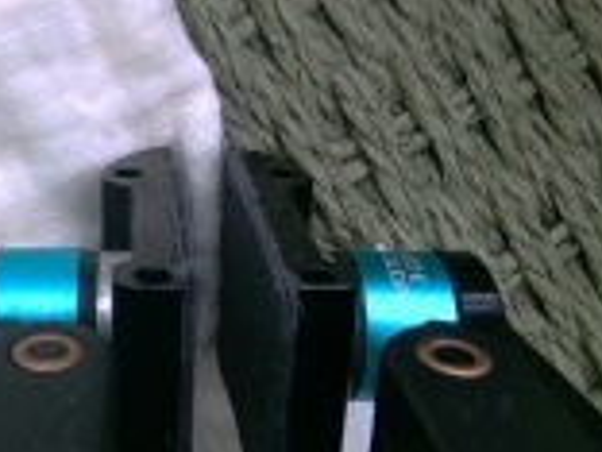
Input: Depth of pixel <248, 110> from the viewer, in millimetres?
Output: 123 millimetres
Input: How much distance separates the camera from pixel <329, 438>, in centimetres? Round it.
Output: 8 centimetres
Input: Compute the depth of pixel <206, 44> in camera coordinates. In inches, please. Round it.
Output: 5 inches
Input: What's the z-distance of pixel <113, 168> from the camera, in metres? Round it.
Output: 0.09 metres
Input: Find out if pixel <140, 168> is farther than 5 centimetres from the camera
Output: yep
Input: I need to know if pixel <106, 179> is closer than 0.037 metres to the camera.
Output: nope
